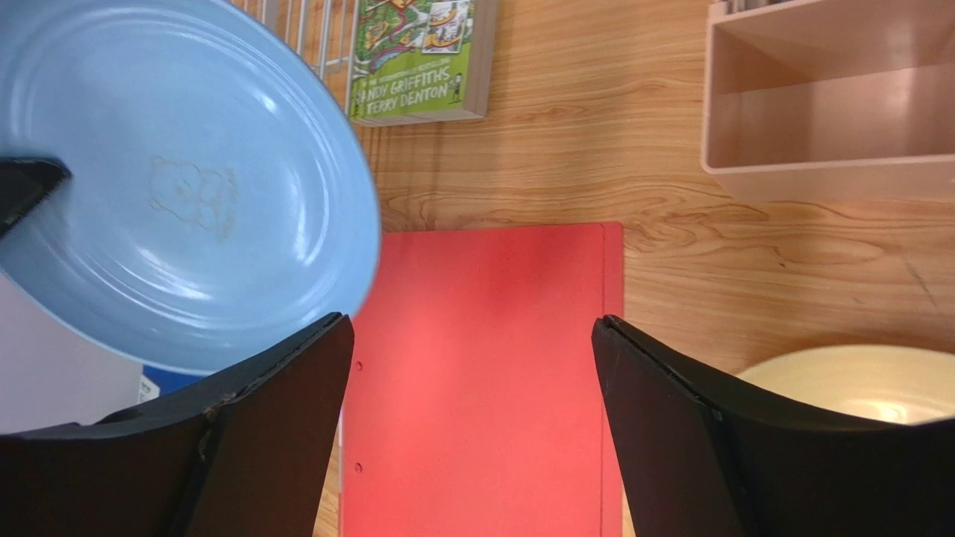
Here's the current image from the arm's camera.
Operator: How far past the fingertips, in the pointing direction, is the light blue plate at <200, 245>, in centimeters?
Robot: Only counting the approach direction, the light blue plate at <200, 245> is forward of the fingertip plane by 8.5 cm.
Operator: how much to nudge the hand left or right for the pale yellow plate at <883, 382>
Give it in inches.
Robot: The off-center distance of the pale yellow plate at <883, 382> from the gripper centerline is 7.4 in right.
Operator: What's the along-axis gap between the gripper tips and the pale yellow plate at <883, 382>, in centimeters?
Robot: Along the gripper's pointing direction, the pale yellow plate at <883, 382> lies ahead of the fingertips by 1.6 cm.
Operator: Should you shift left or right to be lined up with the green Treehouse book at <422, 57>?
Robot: Aligning the TCP with the green Treehouse book at <422, 57> requires a shift to the left.
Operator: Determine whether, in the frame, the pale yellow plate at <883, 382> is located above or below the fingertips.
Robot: The pale yellow plate at <883, 382> appears below the fingertips in the frame.
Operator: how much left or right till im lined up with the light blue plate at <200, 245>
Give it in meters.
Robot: To line the gripper up with the light blue plate at <200, 245>, it needs to move 0.140 m left.
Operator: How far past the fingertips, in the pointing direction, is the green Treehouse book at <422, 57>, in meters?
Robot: To be level with the green Treehouse book at <422, 57>, the gripper must still advance 0.278 m.
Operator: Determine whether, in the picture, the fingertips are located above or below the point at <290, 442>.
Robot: The fingertips appear above the point at <290, 442> in the picture.
